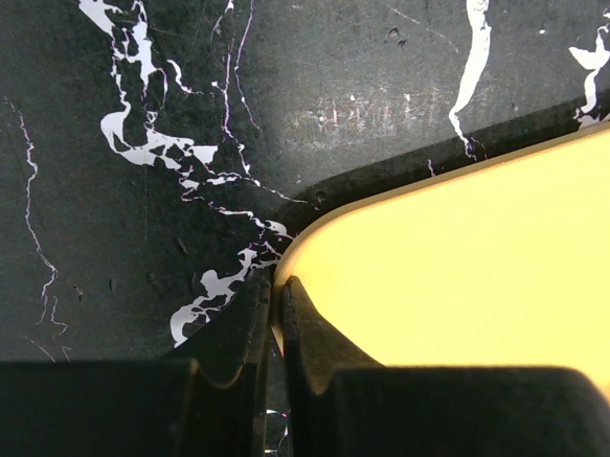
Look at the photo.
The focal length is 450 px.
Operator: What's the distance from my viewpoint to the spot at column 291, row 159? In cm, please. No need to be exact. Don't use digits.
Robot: thirteen centimetres
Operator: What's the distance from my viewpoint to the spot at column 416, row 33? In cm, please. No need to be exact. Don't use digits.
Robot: twelve centimetres
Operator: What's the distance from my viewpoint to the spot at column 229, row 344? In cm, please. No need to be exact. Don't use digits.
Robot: nine centimetres
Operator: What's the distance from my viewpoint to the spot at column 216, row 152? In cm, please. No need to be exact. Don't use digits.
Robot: thirteen centimetres
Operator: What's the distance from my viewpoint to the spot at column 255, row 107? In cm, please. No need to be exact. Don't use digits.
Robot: twelve centimetres
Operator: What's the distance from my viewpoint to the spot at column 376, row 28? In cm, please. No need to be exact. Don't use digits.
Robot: twelve centimetres
